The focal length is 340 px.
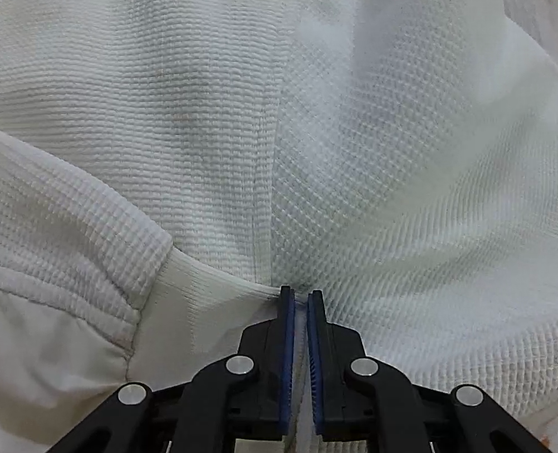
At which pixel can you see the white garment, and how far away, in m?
(196,89), 0.113 m

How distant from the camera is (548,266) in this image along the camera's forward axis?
11.8cm

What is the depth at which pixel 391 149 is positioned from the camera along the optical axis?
11.5cm

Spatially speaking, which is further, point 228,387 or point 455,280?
point 455,280

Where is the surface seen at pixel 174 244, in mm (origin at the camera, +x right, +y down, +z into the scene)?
(-34, 6, 108)

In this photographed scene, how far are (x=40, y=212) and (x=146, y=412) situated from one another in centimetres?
7.7

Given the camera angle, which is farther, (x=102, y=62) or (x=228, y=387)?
(x=102, y=62)

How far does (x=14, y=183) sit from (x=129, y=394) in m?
0.082

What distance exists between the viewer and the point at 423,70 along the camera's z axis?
114 millimetres

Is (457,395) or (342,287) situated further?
(342,287)

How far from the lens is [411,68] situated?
0.116 meters

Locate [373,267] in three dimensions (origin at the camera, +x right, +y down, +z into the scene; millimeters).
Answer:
(33, 14, 115)

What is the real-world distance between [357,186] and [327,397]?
7.0 centimetres

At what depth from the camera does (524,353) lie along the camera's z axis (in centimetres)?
9.2

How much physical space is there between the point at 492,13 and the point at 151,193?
17.2 cm

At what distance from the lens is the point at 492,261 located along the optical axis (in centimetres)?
11.8

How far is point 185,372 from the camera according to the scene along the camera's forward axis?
11.1cm

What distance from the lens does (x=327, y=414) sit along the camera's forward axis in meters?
0.070
